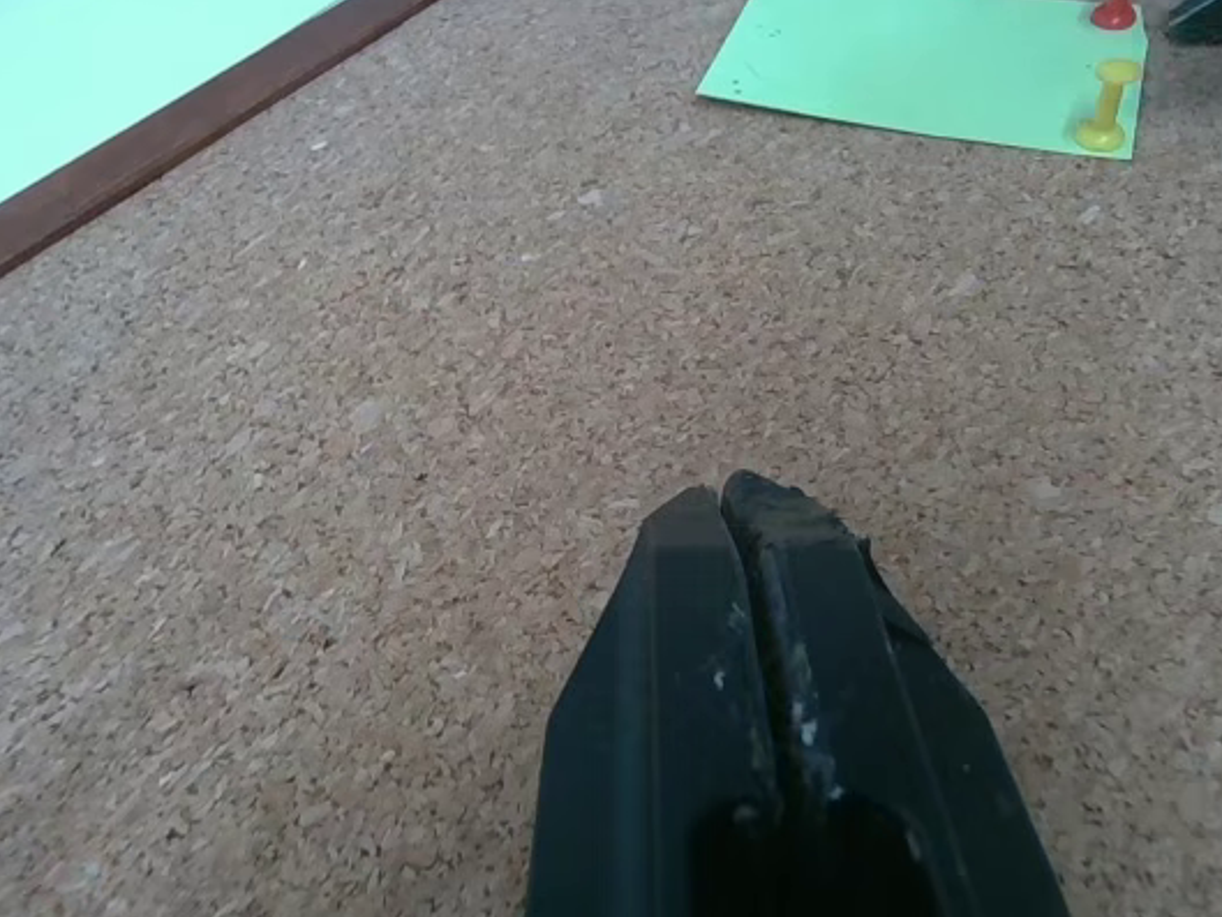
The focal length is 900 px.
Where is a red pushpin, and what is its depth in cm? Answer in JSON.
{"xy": [1116, 15], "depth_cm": 16.8}
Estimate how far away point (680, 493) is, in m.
0.107
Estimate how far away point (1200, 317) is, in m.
0.122
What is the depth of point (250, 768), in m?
0.096
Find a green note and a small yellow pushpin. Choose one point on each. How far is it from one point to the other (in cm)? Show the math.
Green note: pixel (992, 68), depth: about 16.5 cm
Small yellow pushpin: pixel (1100, 132), depth: about 14.8 cm
Offset across the image: about 2.1 cm
Depth offset = 16.5 - 14.8 = 1.7 cm
Straight-line distance = sqrt(offset across the image^2 + depth offset^2) = sqrt(2.1^2 + 1.7^2) = 2.7 cm
